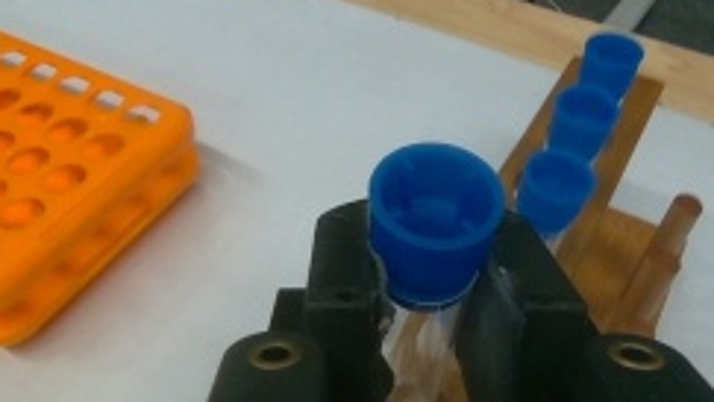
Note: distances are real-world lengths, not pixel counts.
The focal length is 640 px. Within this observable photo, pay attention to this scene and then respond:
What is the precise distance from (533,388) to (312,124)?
0.290 m

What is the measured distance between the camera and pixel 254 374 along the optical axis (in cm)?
6.6

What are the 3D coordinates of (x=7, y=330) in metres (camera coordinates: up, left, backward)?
(-0.050, 0.134, -0.241)

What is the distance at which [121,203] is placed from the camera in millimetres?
267

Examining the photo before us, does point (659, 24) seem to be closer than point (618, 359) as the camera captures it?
No

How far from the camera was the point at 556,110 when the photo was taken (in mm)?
166

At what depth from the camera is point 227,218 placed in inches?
12.16

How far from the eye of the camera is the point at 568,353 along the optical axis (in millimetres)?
75

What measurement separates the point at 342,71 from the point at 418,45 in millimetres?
55

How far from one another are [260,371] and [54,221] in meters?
0.206

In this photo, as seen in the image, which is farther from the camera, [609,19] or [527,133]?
[609,19]

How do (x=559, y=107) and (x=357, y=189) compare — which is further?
(x=357, y=189)

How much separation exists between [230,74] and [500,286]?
333 millimetres

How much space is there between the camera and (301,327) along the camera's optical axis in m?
0.081

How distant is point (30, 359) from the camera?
0.847 feet

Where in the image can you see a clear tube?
(436,224)

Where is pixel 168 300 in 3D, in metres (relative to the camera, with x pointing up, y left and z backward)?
(-0.044, 0.082, -0.277)

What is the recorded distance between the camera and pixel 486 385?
0.277 feet
